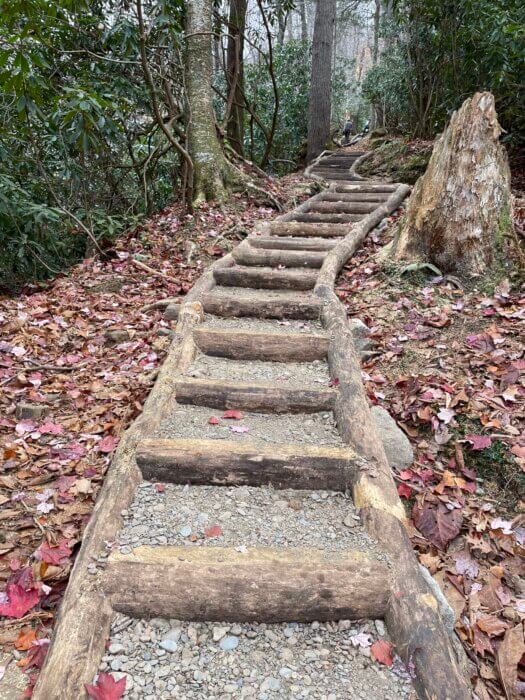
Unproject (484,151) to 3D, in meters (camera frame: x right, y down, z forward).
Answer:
(1.93, -1.72, 3.96)

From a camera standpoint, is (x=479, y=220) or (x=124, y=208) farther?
(x=124, y=208)

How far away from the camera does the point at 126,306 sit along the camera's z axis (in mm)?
4676

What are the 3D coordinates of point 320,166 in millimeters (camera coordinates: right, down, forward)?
(1494, -4726, 11742)

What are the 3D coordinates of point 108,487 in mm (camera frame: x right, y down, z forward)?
(-708, 632, 2096)

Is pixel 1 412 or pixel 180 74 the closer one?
pixel 1 412

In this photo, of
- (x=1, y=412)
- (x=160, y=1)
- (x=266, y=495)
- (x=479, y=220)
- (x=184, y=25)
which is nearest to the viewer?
(x=266, y=495)

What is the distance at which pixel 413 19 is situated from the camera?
984 cm

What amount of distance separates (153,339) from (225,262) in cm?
120

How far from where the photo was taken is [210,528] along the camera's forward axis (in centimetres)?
201

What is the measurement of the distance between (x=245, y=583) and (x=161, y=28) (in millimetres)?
6746

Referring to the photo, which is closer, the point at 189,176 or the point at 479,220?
the point at 479,220

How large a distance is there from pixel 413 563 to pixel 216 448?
102cm

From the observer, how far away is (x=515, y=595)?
2.00m

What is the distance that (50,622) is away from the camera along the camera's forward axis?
1.82 m

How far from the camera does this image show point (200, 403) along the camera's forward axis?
2.83 metres

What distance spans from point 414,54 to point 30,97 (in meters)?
9.77

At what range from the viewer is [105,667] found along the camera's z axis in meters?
1.54

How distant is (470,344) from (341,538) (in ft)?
6.32

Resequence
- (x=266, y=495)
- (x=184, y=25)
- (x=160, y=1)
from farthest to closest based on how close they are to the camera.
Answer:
(x=184, y=25)
(x=160, y=1)
(x=266, y=495)

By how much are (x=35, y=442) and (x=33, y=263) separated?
490 centimetres

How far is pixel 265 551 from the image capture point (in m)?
1.85

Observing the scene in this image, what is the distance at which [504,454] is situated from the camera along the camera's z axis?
8.15 ft
